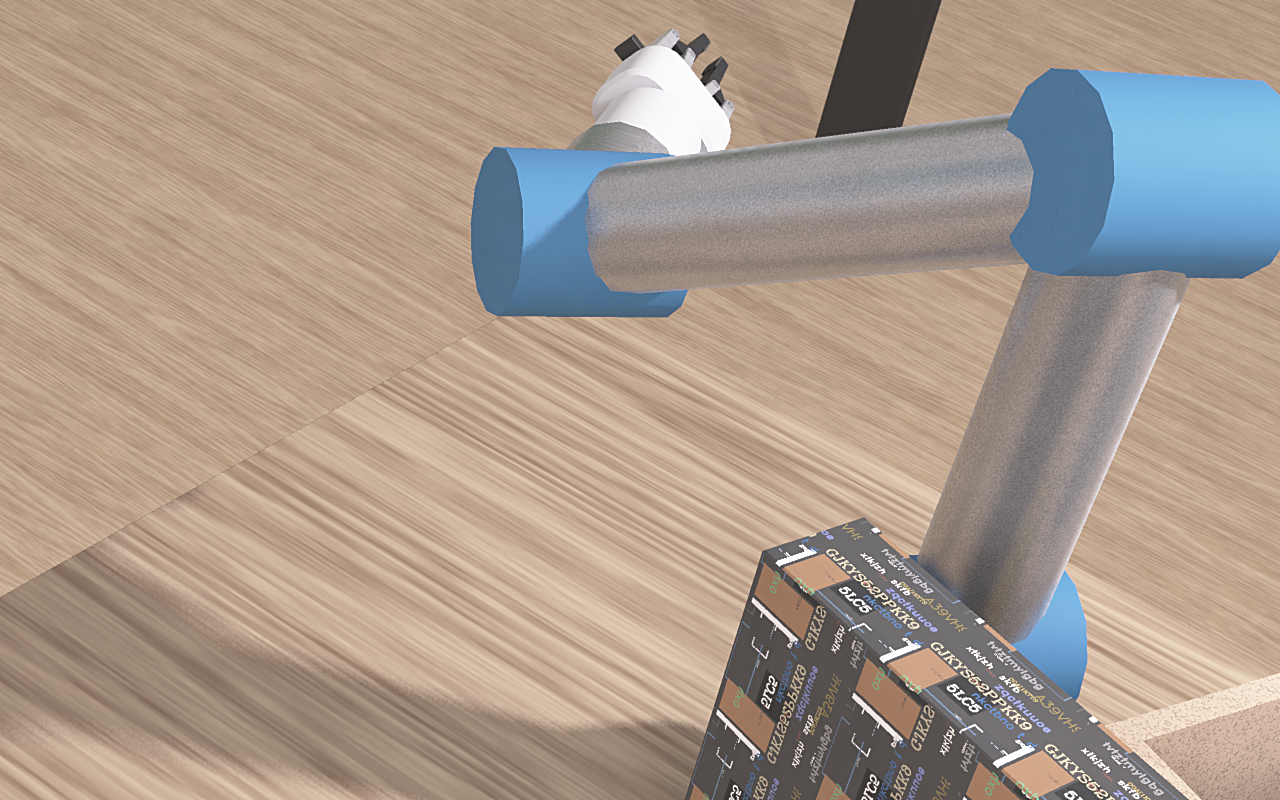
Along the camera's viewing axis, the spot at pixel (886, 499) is 4 feet out.
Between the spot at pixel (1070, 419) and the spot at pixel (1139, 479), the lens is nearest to the spot at pixel (1070, 419).
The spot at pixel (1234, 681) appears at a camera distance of 4 feet.
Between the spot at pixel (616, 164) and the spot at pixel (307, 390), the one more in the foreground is the spot at pixel (616, 164).
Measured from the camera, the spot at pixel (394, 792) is 3 feet away.
